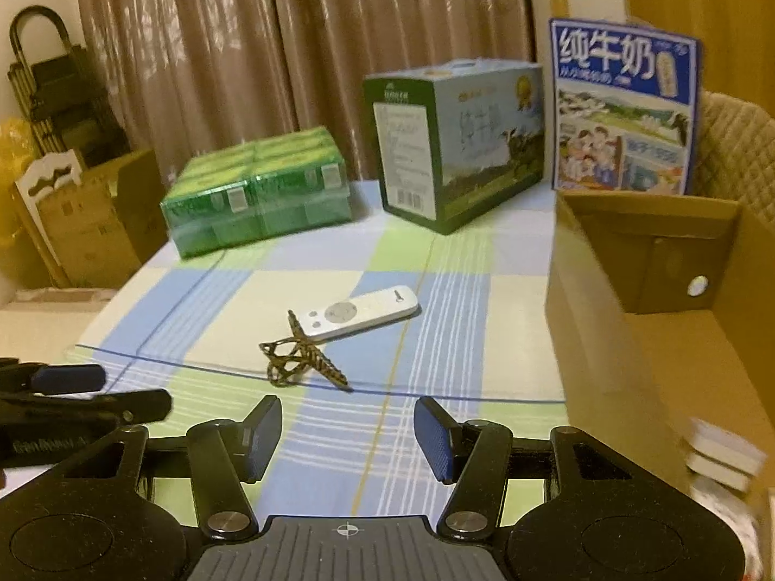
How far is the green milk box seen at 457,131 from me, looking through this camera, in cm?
44 centimeters
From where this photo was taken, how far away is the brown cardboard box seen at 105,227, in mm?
1050 millimeters
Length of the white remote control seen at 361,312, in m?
0.11 meters
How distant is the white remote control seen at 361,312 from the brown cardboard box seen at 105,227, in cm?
102 centimeters
